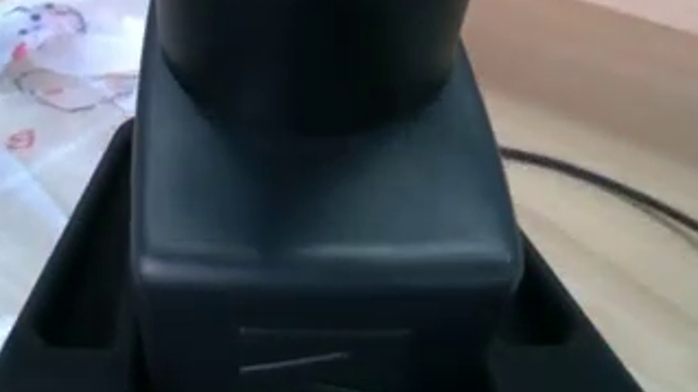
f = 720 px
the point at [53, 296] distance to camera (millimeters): 81
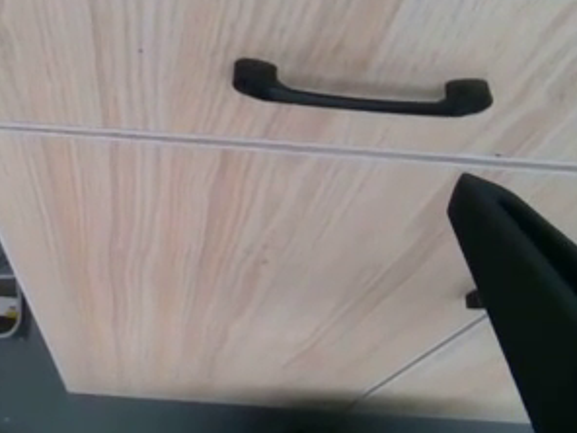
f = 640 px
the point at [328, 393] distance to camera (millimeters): 924
